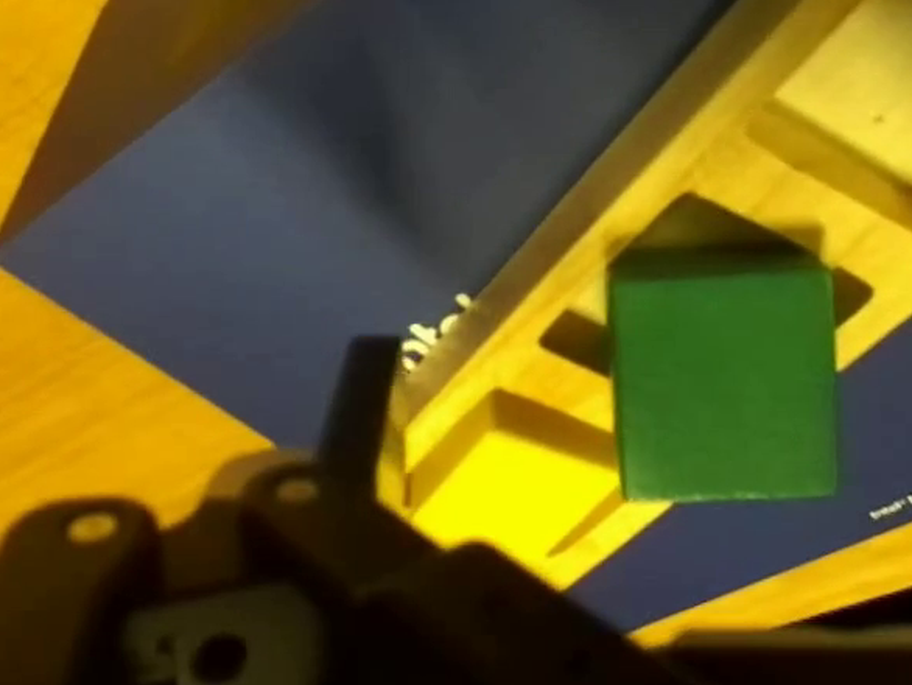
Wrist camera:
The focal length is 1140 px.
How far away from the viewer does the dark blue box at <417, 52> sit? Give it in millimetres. The dark blue box at <417, 52> sits about 161 millimetres away.
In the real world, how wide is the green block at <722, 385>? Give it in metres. I'd put it at 0.032 metres.
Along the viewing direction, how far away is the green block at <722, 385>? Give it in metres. The depth is 0.165 metres.
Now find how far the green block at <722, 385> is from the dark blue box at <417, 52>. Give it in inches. Roughly 2.5 inches in a straight line.
